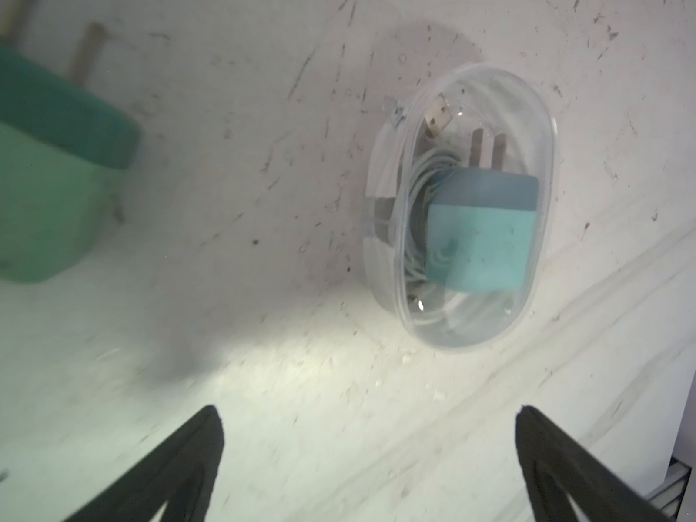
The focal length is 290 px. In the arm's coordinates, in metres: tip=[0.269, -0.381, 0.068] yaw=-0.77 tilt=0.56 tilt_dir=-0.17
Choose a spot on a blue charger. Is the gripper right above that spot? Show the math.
Blue charger: at (482, 244)
Going straight down, the gripper lands at: (328, 359)
Error right in the image ≈ 0.050 m
Error up in the image ≈ 0.051 m
Image right, in the arm's axes = (cos(yaw), sin(yaw)) = (cos(-0.77), sin(-0.77)) = (0.718, -0.696)
Image up, in the arm's axes = (-sin(yaw), cos(yaw)) = (0.696, 0.718)
Move = error right * image right + error up * image up = 0.050 * (0.718, -0.696) + 0.051 * (0.696, 0.718) = (0.071, 0.002) m
Goal = tip + move = (0.269, -0.381) + (0.071, 0.002) = (0.340, -0.379) m
Length of the move = sqrt(0.071^2 + 0.002^2) = 0.071 m
Lined up (within 0.02 m)? 0.071 >= 0.02, so no
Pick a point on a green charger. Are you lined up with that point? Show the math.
Green charger: at (30, 180)
Going straight down, the gripper lands at: (328, 359)
Error right in the image ≈ -0.079 m
Error up in the image ≈ 0.071 m
Image right, in the arm's axes = (cos(yaw), sin(yaw)) = (cos(-0.77), sin(-0.77)) = (0.718, -0.696)
Image up, in the arm's axes = (-sin(yaw), cos(yaw)) = (0.696, 0.718)
Move = error right * image right + error up * image up = -0.079 * (0.718, -0.696) + 0.071 * (0.696, 0.718) = (-0.007, 0.106) m
Goal = tip + move = (0.269, -0.381) + (-0.007, 0.106) = (0.262, -0.275) m
Length of the move = sqrt((-0.007)^2 + 0.106^2) = 0.106 m
Lined up (within 0.02 m)? 0.106 >= 0.02, so no
